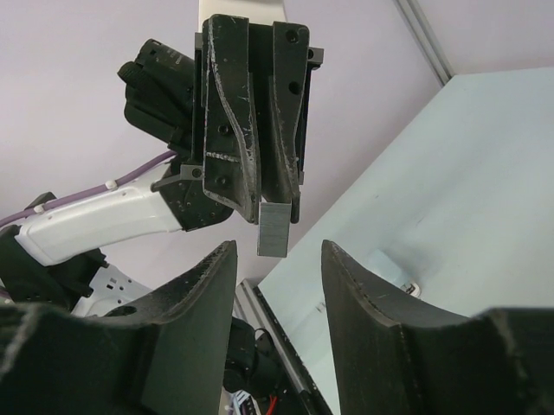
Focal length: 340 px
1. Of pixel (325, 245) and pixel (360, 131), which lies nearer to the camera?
pixel (325, 245)
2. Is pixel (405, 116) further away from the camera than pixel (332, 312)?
yes
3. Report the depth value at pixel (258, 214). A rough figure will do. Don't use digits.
fifteen centimetres
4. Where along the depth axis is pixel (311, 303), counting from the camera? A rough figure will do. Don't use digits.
sixty-three centimetres
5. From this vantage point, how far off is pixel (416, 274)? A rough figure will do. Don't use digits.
fifty-two centimetres
